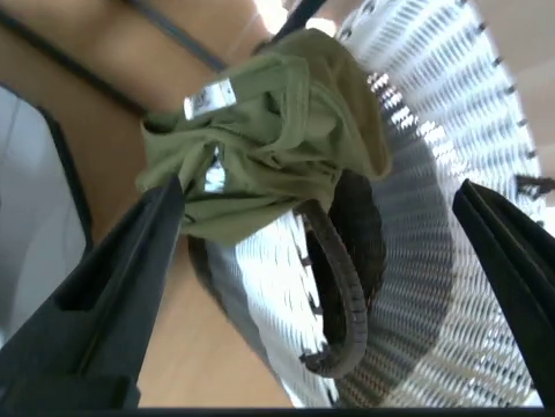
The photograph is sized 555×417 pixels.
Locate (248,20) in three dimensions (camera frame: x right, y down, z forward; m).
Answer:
(-0.058, -0.375, 0.751)

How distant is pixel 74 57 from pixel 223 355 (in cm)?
58.2

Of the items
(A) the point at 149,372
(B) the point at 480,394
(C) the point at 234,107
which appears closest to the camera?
(C) the point at 234,107

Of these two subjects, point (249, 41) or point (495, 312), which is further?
point (249, 41)

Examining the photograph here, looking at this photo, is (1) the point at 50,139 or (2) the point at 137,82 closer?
(1) the point at 50,139

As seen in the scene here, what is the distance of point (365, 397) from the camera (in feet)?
1.644

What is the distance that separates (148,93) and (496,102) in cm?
56.8

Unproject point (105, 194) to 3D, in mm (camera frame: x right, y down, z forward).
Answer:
(-301, -25, 672)

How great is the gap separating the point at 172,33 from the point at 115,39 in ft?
0.334

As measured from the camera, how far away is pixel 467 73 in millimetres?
398

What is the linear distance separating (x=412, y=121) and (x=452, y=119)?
2.36 inches

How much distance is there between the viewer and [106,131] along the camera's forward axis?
2.207 ft

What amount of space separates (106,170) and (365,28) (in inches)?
19.44

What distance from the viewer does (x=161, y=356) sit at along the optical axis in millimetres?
650

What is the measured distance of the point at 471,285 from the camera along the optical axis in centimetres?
48.4

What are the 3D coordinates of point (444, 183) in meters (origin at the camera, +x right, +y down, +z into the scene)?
(0.232, -0.034, 0.508)

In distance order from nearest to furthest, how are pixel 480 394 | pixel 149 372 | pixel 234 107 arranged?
pixel 234 107 → pixel 480 394 → pixel 149 372

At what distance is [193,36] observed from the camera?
2.355 feet

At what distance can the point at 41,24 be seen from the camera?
636 mm

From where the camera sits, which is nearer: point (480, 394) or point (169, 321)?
point (480, 394)

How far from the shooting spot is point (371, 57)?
45.6 centimetres

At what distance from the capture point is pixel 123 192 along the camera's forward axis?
2.233ft

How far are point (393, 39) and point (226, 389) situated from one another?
0.617 m
